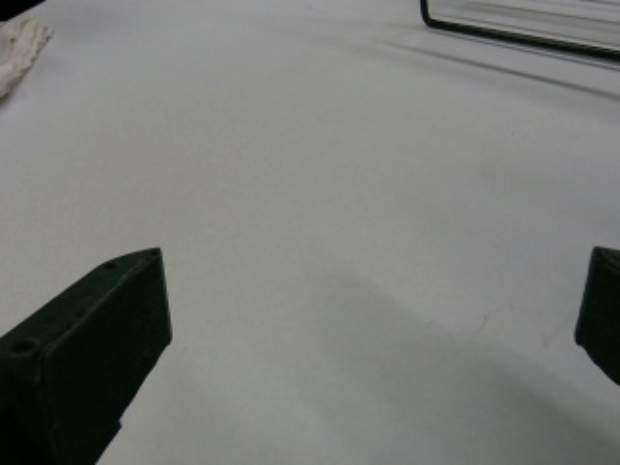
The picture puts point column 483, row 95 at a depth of 201 mm.
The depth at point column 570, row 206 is 150 mm.
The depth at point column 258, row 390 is 142 mm.
